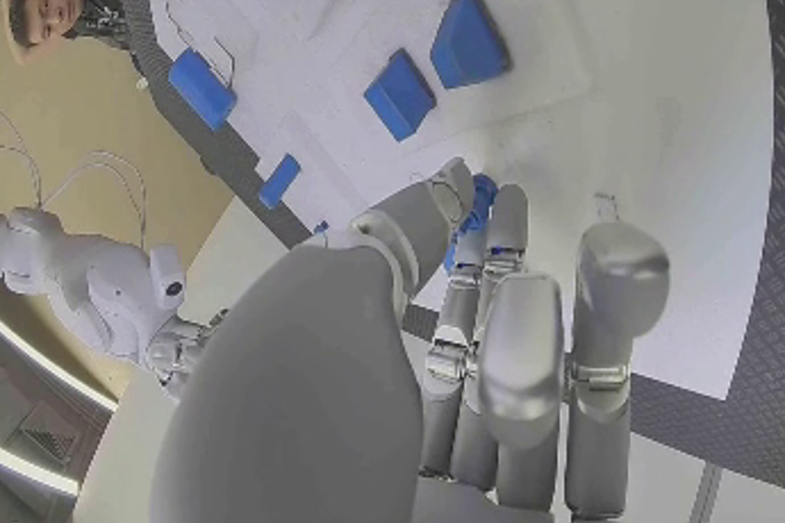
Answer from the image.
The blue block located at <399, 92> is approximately 0.8 inches in width.
